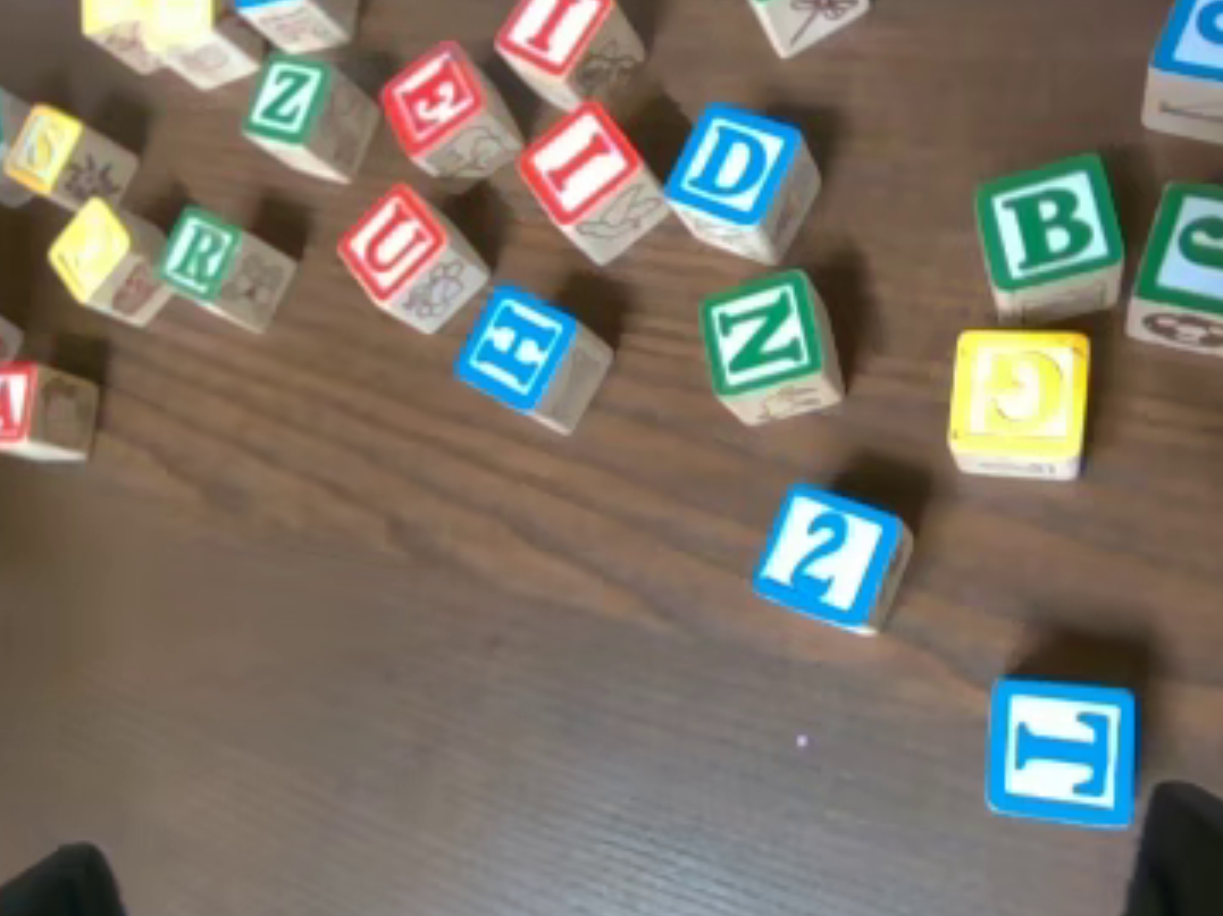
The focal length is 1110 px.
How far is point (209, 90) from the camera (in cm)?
42.6
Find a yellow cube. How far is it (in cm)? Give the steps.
Pixel: (1023, 369)
Endpoints: (1014, 473), (1024, 331)
Size in the image = sqrt((1024 - 1014)^2 + (473 - 331)^2) = 142 px
Real size ≈ 3.4 cm
Distance = focal length * real size / size in the image = 1110 * 3.4 / 142 = 26.6 cm
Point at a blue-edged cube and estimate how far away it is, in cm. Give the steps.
Pixel: (843, 543)
Endpoints: (771, 537), (897, 582)
Size in the image = sqrt((897 - 771)^2 + (582 - 537)^2) = 134 px
Real size ≈ 3.2 cm
Distance = focal length * real size / size in the image = 1110 * 3.2 / 134 = 26.5 cm
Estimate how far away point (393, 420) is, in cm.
36.7
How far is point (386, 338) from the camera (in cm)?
37.3
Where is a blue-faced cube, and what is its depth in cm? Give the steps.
Pixel: (1061, 727)
Endpoints: (989, 748), (1131, 758)
Size in the image = sqrt((1131 - 989)^2 + (758 - 748)^2) = 142 px
Real size ≈ 3.0 cm
Distance = focal length * real size / size in the image = 1110 * 3.0 / 142 = 23.5 cm
